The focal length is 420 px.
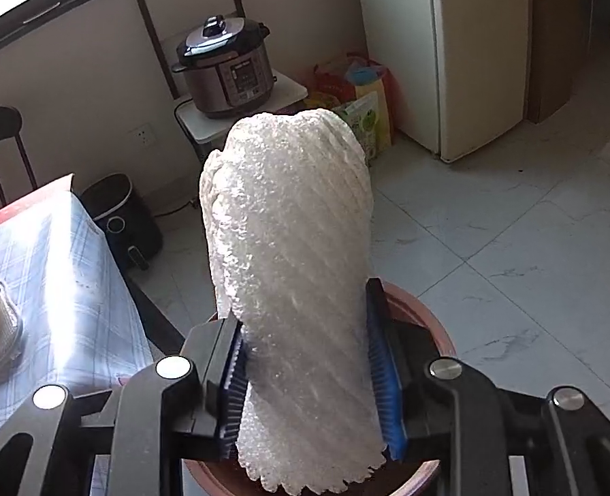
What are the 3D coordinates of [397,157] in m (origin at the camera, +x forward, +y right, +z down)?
(1.600, 0.365, -0.350)

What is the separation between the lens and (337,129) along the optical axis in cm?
12.4

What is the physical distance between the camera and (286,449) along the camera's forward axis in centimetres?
10.9

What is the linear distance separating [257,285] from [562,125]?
1.87 meters

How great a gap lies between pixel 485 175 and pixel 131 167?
4.475ft

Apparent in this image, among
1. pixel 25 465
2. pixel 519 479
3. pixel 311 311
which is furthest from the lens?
pixel 519 479

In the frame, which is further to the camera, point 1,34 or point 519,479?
point 1,34

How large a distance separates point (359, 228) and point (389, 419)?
0.188 feet

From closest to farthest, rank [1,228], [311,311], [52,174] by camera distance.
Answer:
1. [311,311]
2. [1,228]
3. [52,174]

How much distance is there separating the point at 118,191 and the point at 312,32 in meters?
0.98

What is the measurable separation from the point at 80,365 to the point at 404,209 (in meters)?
1.24

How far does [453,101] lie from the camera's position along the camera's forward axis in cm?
129.6

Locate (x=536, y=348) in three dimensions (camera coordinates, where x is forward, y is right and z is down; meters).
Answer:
(0.978, 0.609, 0.289)

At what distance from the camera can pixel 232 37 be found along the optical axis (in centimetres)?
105.5

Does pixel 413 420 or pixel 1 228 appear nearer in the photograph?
pixel 413 420

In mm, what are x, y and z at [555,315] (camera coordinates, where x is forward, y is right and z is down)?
(1019, 695, 215)

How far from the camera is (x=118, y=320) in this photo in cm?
45.2

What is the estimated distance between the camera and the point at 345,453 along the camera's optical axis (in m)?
0.11

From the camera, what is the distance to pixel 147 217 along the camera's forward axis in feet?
4.83

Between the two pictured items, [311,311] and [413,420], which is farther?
[311,311]

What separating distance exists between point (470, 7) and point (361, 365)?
1.34 meters

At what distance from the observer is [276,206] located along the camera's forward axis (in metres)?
0.11

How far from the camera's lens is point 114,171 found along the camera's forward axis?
150.8cm
